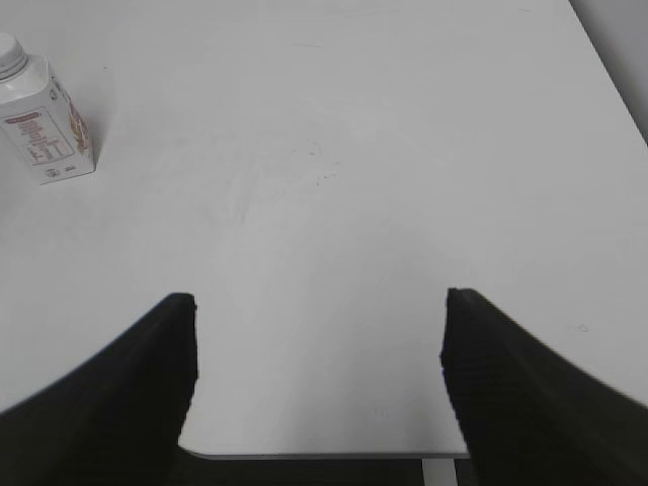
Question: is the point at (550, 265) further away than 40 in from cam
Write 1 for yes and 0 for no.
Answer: 0

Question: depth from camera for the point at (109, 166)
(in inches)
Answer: 18.3 in

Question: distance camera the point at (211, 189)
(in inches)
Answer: 17.6 in

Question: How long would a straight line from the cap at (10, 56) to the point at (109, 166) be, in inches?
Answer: 4.9 in

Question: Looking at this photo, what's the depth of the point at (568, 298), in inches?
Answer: 14.9 in

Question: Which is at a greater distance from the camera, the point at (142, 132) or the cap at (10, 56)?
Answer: The point at (142, 132)

